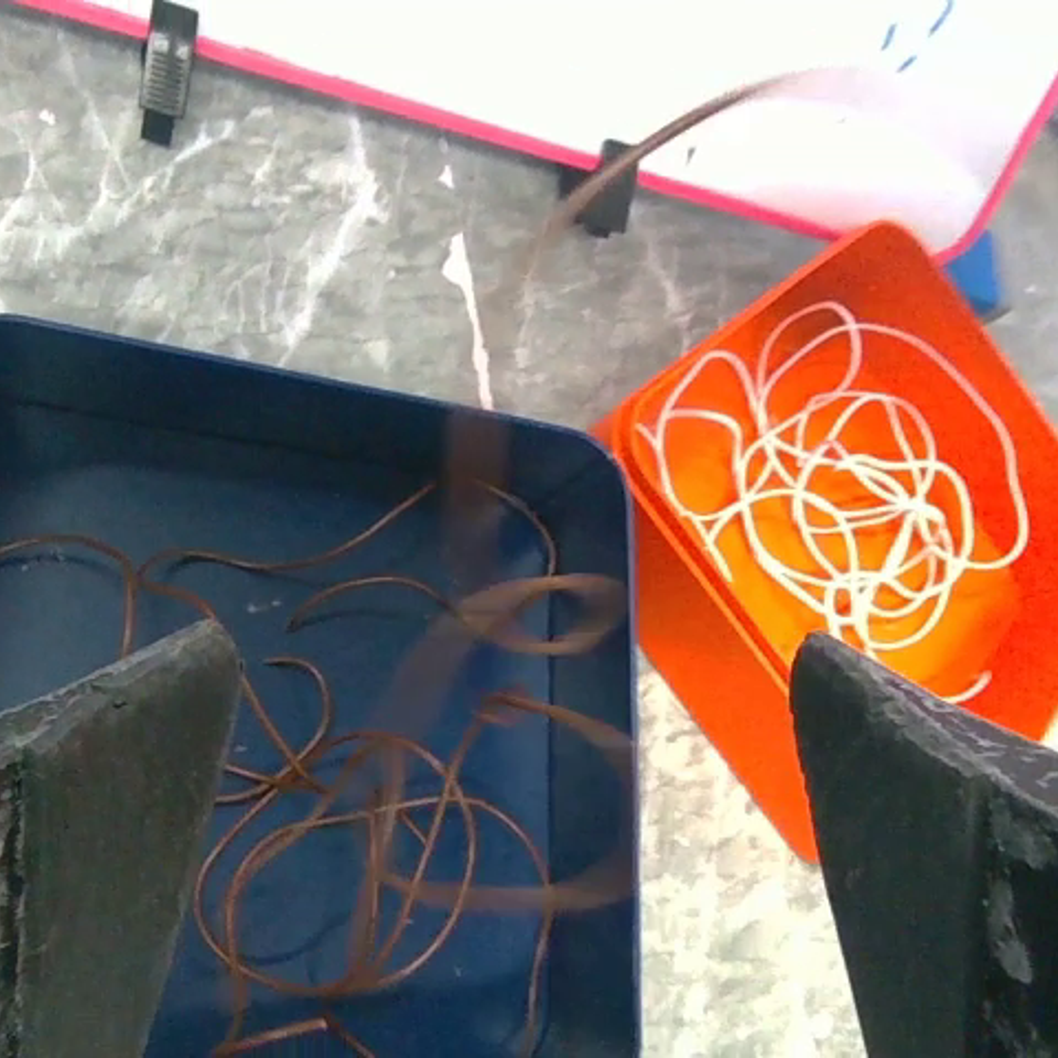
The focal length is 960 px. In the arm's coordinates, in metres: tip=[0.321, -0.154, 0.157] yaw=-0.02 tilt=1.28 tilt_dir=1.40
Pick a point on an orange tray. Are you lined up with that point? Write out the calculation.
Orange tray: at (1021, 627)
Where the gripper would land if lowered vertically: (296, 753)
Error right in the image ≈ 0.305 m
Error up in the image ≈ 0.074 m
Image right, in the arm's axes = (cos(yaw), sin(yaw)) = (cos(-0.02), sin(-0.02)) = (1.000, -0.020)
Image up, in the arm's axes = (-sin(yaw), cos(yaw)) = (0.020, 1.000)
Move = error right × image right + error up × image up = 0.305 × (1.000, -0.020) + 0.074 × (0.020, 1.000) = (0.306, 0.068) m
New position = tip + move = (0.321, -0.154) + (0.306, 0.068) = (0.627, -0.086) m
Length of the move = √(0.306² + 0.068²) = 0.313 m
Lined up (within 0.02 m)? 0.313 ≥ 0.02, so no
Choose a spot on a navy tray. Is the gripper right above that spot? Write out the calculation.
Navy tray: at (144, 446)
Where the gripper would land if lowered vertically: (296, 753)
Error right in the image ≈ -0.054 m
Error up in the image ≈ 0.084 m
Image right, in the arm's axes = (cos(yaw), sin(yaw)) = (cos(-0.02), sin(-0.02)) = (1.000, -0.020)
Image up, in the arm's axes = (-sin(yaw), cos(yaw)) = (0.020, 1.000)
Move = error right × image right + error up × image up = -0.054 × (1.000, -0.020) + 0.084 × (0.020, 1.000) = (-0.052, 0.085) m
New position = tip + move = (0.321, -0.154) + (-0.052, 0.085) = (0.269, -0.069) m
Length of the move = √((-0.052)² + 0.085²) = 0.100 m
Lined up (within 0.02 m)? 0.100 ≥ 0.02, so no
